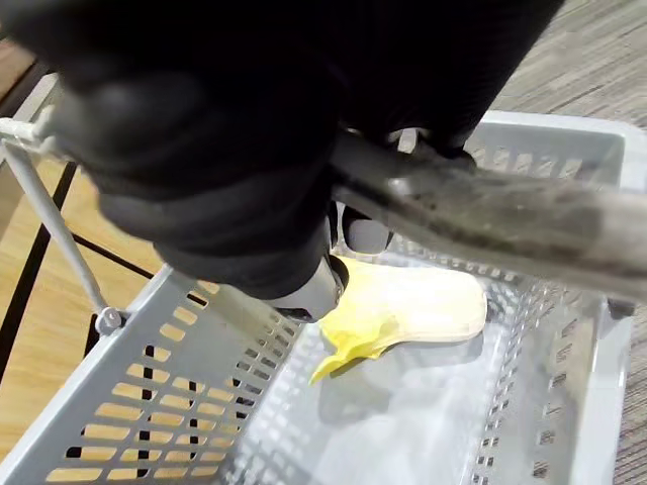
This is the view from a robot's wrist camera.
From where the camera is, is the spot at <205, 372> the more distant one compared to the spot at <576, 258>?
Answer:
Yes.
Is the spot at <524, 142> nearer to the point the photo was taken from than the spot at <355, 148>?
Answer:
No.
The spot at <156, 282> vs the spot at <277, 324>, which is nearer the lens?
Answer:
The spot at <156, 282>.
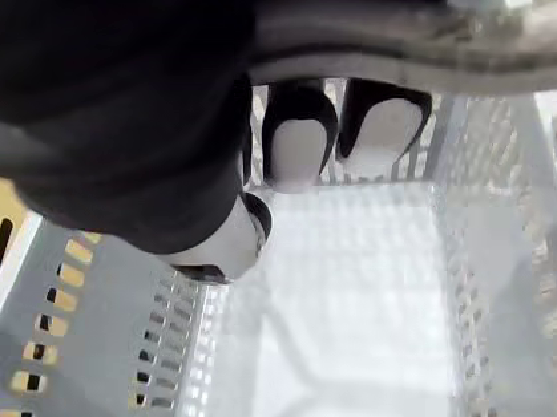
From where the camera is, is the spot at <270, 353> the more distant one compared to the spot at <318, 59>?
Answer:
Yes.
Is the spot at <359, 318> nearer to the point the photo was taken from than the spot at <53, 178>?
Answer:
No.
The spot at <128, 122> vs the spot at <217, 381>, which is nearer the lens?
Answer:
The spot at <128, 122>.
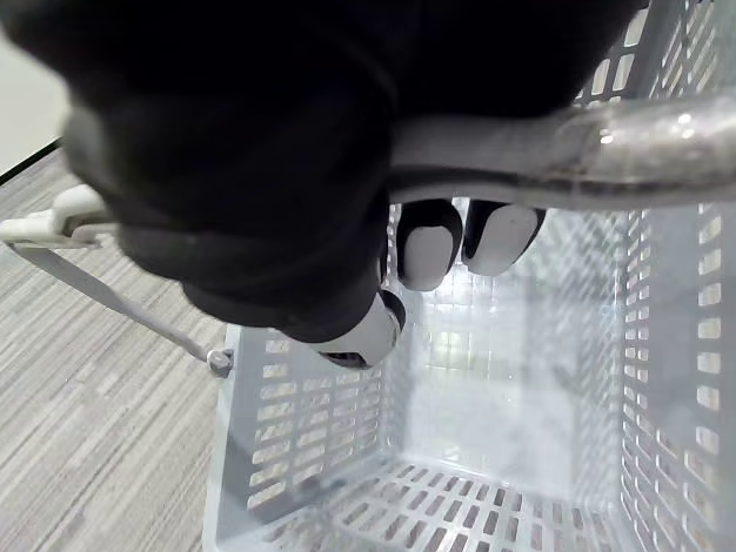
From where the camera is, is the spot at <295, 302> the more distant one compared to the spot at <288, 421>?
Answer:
No.
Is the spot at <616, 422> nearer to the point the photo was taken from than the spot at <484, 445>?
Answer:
Yes.
